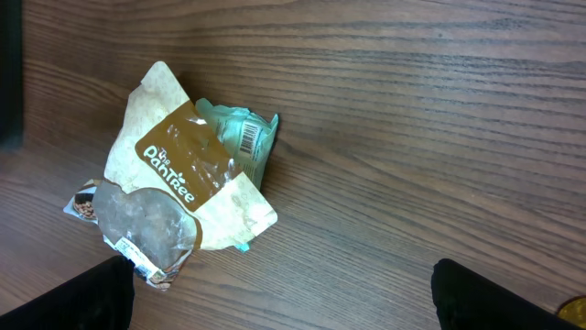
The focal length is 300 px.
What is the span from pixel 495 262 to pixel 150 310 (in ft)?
1.219

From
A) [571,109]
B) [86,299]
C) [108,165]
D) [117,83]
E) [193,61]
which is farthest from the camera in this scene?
[117,83]

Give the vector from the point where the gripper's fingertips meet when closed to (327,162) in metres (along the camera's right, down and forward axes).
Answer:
(0.032, -0.036, 0.161)

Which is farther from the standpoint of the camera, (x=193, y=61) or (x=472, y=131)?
(x=193, y=61)

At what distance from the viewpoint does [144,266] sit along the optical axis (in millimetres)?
304

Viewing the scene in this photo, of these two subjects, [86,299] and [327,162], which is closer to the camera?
[86,299]

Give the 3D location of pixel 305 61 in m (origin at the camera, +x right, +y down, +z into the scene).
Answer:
(0.012, -0.084, 0.244)

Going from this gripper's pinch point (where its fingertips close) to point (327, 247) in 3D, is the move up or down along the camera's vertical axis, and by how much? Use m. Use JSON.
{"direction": "down", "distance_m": 0.042}

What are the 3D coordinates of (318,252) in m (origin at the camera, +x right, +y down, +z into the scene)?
(0.026, 0.082, 0.275)

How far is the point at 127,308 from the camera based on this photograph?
0.305 feet

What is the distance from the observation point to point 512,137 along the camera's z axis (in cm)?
20.9

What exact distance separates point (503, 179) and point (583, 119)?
2.33 inches

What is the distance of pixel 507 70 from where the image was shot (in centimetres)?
20.2

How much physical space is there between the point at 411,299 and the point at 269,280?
13.3cm

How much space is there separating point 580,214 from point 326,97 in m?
0.198

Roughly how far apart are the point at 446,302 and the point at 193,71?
268 mm

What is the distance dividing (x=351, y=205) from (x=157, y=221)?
176 millimetres

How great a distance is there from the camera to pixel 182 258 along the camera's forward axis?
29.9cm

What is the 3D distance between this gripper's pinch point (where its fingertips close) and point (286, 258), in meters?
0.201

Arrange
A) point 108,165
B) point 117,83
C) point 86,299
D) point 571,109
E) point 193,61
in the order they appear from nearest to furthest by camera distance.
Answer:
point 86,299 < point 571,109 < point 108,165 < point 193,61 < point 117,83

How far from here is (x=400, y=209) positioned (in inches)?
9.60

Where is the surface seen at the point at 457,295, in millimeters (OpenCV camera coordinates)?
(46, 36, 81)

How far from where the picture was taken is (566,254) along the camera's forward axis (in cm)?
21.3

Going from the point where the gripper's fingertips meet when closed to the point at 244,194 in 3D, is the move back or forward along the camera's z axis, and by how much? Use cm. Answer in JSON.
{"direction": "forward", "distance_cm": 12.4}

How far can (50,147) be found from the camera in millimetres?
361

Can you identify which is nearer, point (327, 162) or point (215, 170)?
point (215, 170)

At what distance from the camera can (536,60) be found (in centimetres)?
19.6
